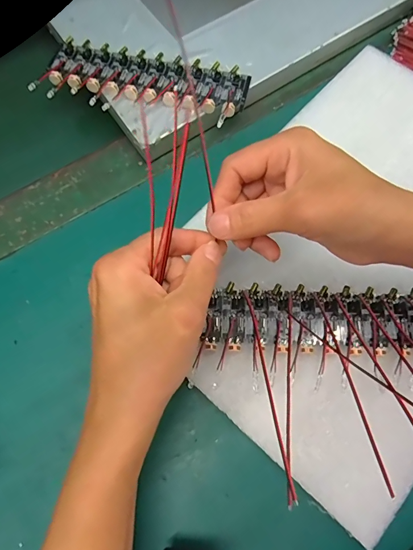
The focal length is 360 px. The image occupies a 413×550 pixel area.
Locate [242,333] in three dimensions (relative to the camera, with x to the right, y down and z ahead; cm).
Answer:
(2.3, 3.9, 24.0)

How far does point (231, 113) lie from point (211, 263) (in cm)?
15.0

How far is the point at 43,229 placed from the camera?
28.2 cm

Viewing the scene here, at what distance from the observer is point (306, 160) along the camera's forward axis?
17.7 cm

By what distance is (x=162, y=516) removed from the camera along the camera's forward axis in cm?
22.2

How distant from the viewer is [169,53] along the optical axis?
0.993ft

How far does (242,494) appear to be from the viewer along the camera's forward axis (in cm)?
22.7

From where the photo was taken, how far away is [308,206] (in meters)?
0.168

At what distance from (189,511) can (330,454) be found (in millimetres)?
93

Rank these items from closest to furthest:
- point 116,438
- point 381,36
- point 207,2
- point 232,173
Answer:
1. point 116,438
2. point 232,173
3. point 381,36
4. point 207,2

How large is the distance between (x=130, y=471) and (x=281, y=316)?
0.440 ft

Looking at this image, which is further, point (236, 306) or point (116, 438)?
point (236, 306)

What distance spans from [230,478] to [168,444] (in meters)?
0.044

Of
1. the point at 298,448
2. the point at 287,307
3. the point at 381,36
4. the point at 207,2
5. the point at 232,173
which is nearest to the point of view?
the point at 232,173

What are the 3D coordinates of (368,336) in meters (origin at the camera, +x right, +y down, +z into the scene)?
(0.108, 0.041, 0.241)

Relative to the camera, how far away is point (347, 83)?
31.0 centimetres

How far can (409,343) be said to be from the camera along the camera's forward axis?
0.787 feet

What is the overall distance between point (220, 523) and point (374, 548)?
0.090 m

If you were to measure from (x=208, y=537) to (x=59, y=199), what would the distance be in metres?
0.260

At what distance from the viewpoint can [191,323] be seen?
6.51 inches

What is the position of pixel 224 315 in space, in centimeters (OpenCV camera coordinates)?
(1.2, 2.7, 24.5)

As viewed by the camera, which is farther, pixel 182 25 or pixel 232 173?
pixel 182 25
